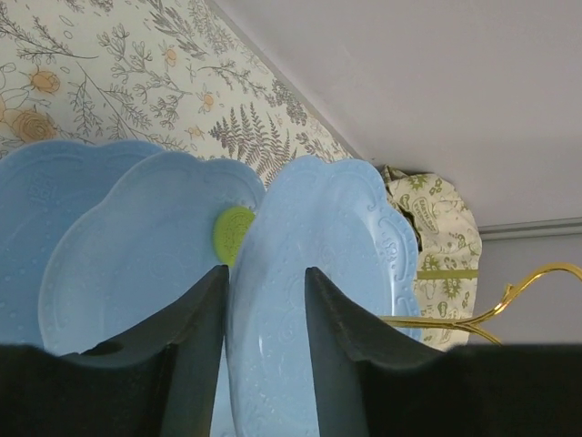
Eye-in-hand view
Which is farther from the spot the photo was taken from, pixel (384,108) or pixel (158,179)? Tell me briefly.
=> Pixel (384,108) is farther.
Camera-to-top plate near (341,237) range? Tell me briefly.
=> I'd say 7.7 in.
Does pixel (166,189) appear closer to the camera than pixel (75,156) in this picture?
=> yep
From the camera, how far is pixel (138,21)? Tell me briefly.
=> It's about 14.2 in away.
